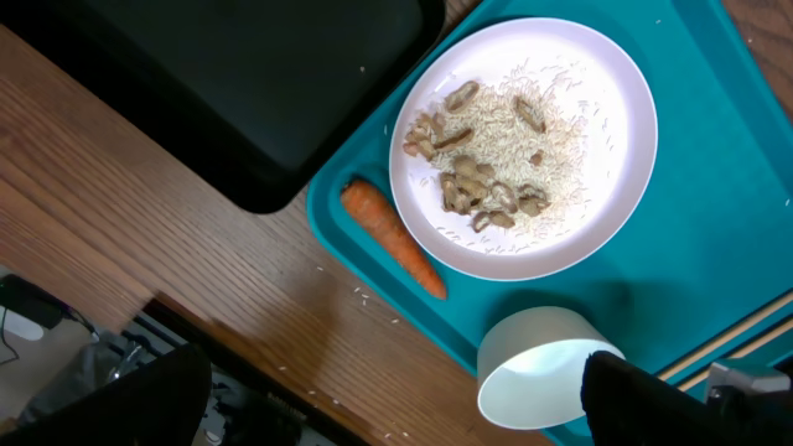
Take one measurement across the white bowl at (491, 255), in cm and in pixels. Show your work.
True size ≈ 18.6 cm
Opposite edges: (390, 149), (656, 149)
Size in the image = 656 - 390 = 266 px
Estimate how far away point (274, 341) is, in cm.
36.2
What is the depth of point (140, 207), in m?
0.312
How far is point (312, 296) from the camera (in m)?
0.345
